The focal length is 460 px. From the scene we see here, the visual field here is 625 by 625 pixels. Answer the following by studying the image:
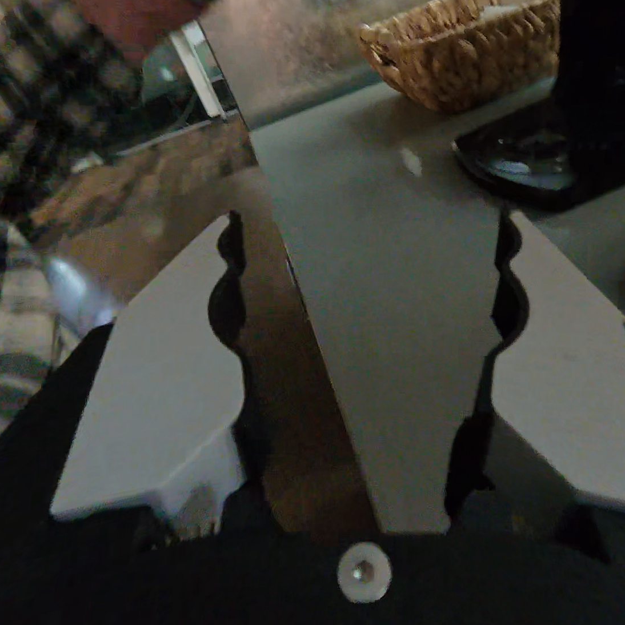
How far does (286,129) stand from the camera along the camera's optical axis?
0.735 m

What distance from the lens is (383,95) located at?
71.6 centimetres

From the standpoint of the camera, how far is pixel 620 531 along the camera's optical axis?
57 mm

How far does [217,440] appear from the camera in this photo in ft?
0.237

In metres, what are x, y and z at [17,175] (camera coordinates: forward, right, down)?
(0.354, -0.210, -0.104)

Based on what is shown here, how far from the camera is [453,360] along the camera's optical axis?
0.878 feet

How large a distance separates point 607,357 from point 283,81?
34.39 inches

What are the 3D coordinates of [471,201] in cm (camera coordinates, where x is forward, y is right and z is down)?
(38.5, 14.4, -10.2)

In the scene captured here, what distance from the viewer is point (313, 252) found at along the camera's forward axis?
1.356 feet

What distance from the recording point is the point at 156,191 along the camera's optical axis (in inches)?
168.73

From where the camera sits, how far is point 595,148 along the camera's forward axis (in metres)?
0.350

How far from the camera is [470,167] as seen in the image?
412mm

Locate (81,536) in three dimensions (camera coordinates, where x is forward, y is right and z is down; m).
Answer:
(0.064, -0.027, 0.026)
